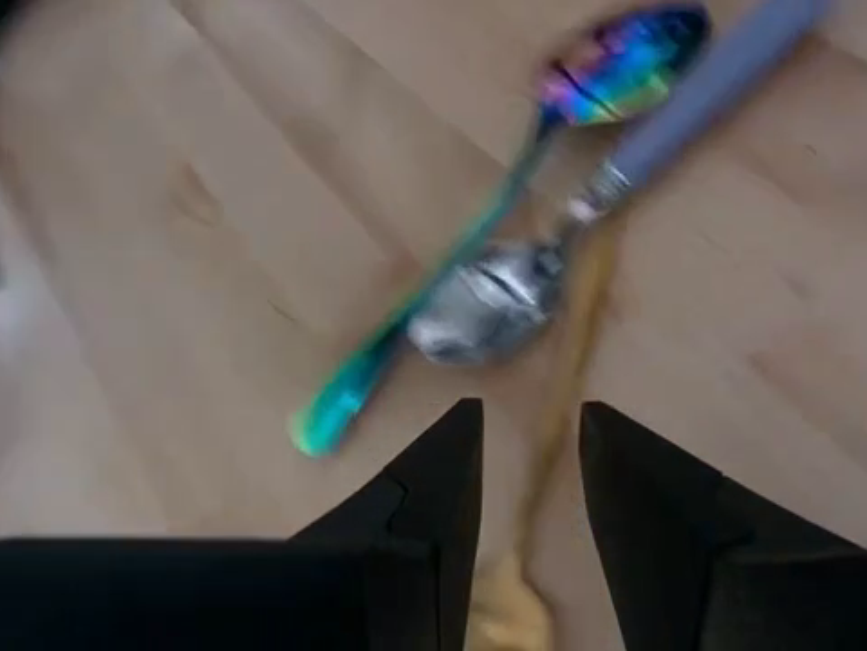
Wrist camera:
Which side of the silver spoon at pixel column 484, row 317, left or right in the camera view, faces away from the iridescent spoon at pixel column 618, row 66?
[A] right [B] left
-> B
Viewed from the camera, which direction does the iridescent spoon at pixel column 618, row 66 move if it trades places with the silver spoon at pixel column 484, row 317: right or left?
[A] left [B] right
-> A
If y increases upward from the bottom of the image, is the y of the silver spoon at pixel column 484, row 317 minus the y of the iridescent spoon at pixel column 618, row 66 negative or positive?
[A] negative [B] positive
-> A
